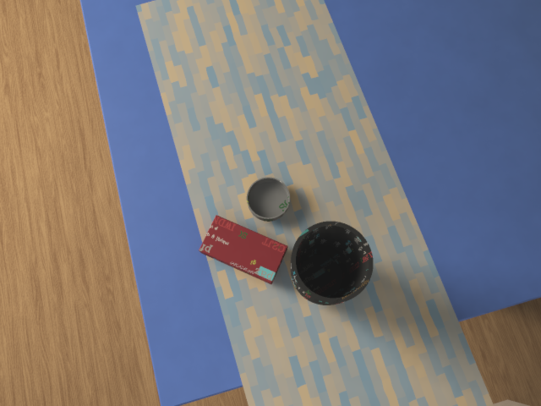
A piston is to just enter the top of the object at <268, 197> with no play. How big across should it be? 5.3 centimetres
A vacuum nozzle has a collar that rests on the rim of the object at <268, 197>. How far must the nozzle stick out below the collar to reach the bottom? 1.3 centimetres
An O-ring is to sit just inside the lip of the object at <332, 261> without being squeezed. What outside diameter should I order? 7.2 centimetres
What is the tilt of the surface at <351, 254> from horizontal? 86°
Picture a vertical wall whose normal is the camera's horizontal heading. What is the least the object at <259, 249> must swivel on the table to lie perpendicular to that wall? 64°
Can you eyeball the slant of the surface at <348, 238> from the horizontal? 89°
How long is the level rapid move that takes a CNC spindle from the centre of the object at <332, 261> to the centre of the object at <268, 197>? 11.7 centimetres
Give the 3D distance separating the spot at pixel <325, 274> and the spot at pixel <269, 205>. 11.3 centimetres
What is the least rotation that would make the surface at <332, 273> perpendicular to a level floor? 90°
